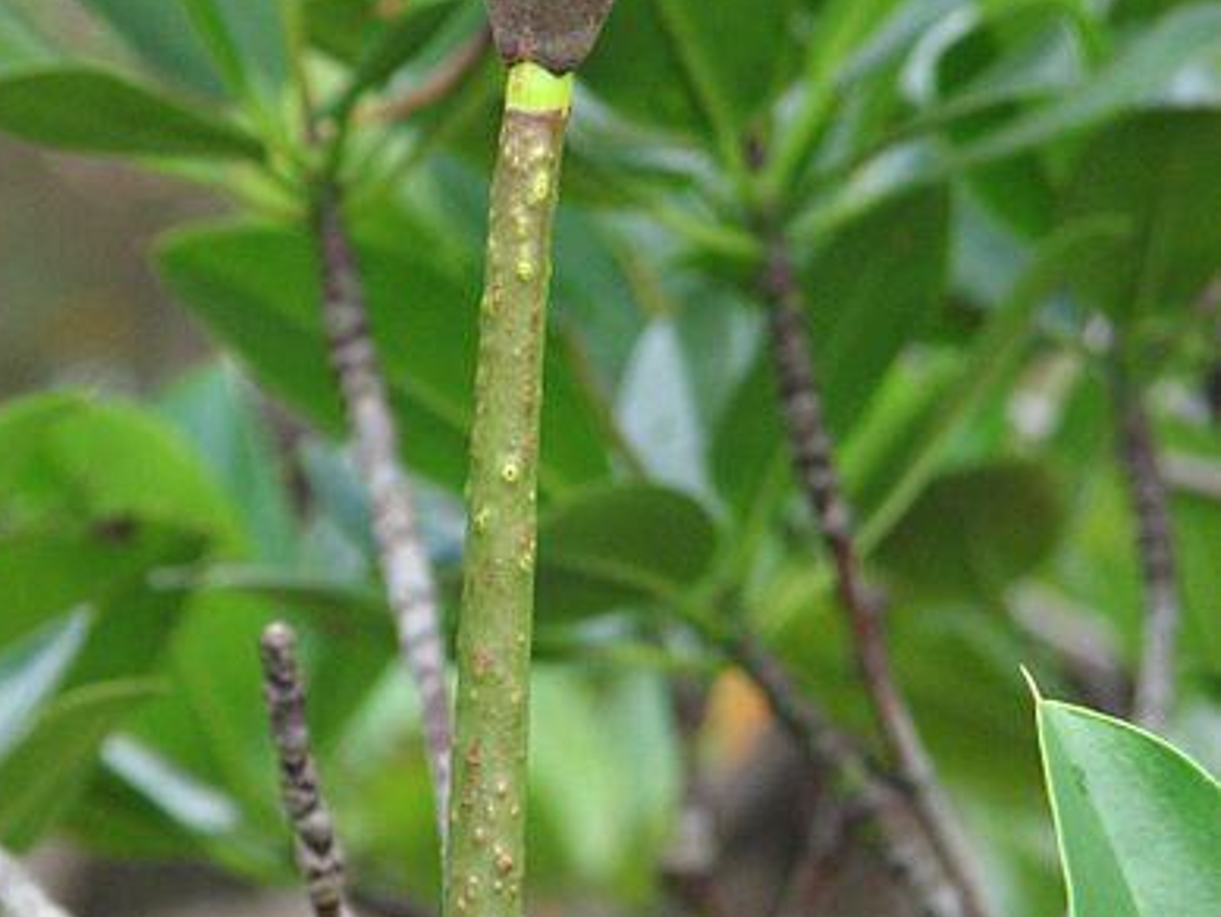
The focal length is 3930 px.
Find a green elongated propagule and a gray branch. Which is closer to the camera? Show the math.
Green elongated propagule: at (535, 26), depth ≈ 63.6 cm
Gray branch: at (384, 491), depth ≈ 93.5 cm
Comparison: 63.6 < 93.5
Closer to the camera: green elongated propagule
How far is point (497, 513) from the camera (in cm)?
62.8
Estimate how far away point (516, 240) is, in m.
0.628
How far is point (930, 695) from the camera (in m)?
1.249
